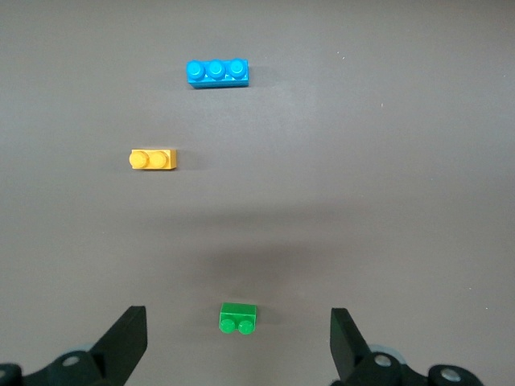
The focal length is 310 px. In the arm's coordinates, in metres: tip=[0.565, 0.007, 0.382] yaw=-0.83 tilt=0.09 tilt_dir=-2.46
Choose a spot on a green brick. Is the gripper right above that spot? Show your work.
Green brick: at (239, 318)
Where the gripper would land: (255, 192)
Offset right in the image: about -0.032 m
Offset up in the image: about -0.213 m
Image right, in the arm's axes = (cos(yaw), sin(yaw)) = (cos(-0.83), sin(-0.83)) = (0.675, -0.738)
Image up, in the arm's axes = (-sin(yaw), cos(yaw)) = (0.738, 0.675)
Move = offset right * image right + offset up * image up = -0.032 * (0.675, -0.738) + (-0.213) * (0.738, 0.675) = (-0.179, -0.120) m
Goal = tip + move = (0.565, 0.007) + (-0.179, -0.120) = (0.386, -0.113) m
Length of the move = sqrt((-0.179)^2 + (-0.120)^2) = 0.216 m
Lined up (within 0.02 m)? 0.216 >= 0.02, so no
